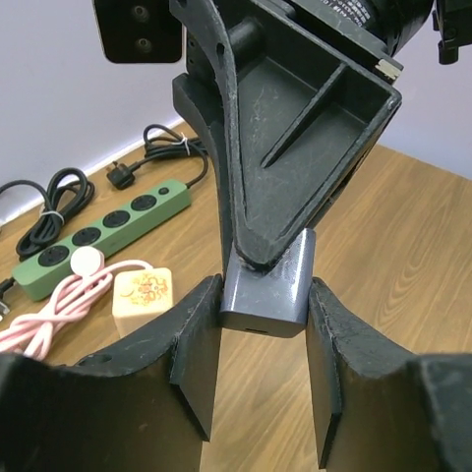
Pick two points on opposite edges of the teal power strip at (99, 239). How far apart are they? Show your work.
Actual size ≈ 24.2 cm
Endpoints: (22, 286), (186, 188)
Size in the image = √((186 - 22)² + (286 - 188)²) = 191 px
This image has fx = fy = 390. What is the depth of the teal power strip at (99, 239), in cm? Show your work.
Depth = focal length × actual size / size in the image = 390 × 24.2 / 191 = 49.4 cm
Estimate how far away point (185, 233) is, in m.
0.550
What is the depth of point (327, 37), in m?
0.145
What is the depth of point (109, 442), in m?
0.055
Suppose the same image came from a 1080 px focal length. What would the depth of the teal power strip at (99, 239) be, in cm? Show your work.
Depth = focal length × actual size / size in the image = 1080 × 24.2 / 191 = 136.8 cm
